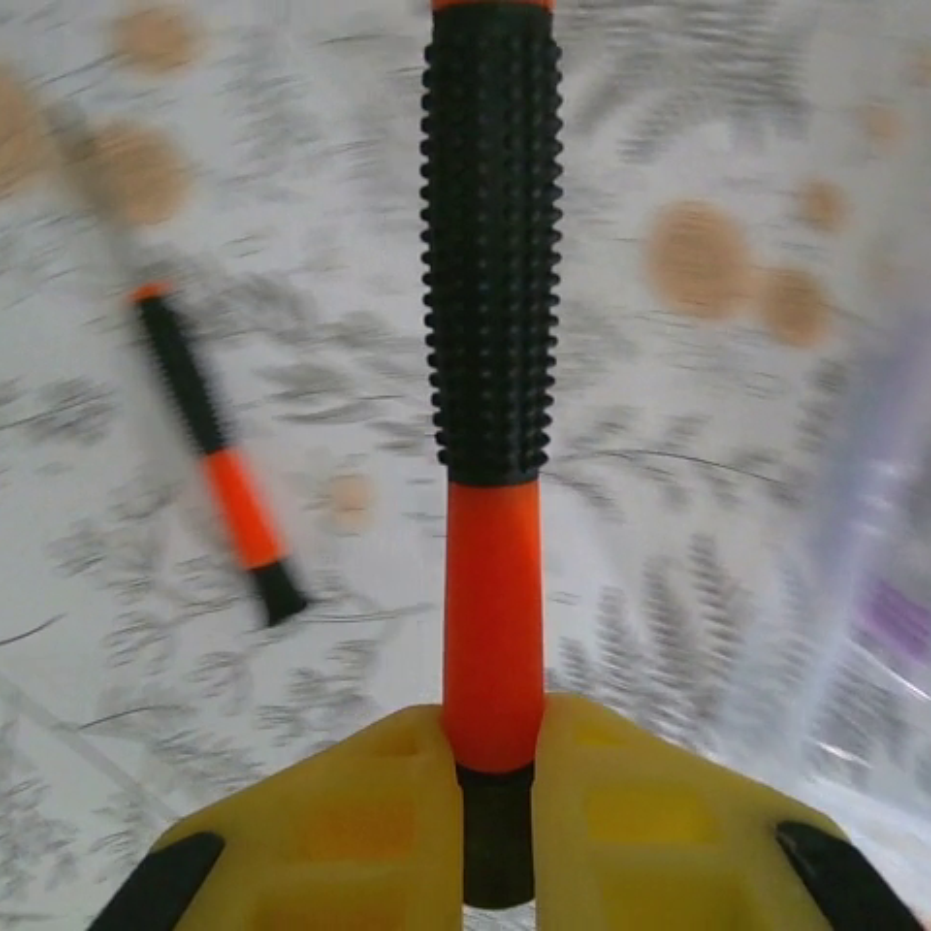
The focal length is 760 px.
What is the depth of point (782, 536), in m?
0.262
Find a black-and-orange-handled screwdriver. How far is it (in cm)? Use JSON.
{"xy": [260, 553], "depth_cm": 19.9}
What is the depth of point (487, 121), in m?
0.070
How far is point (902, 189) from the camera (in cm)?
28.2
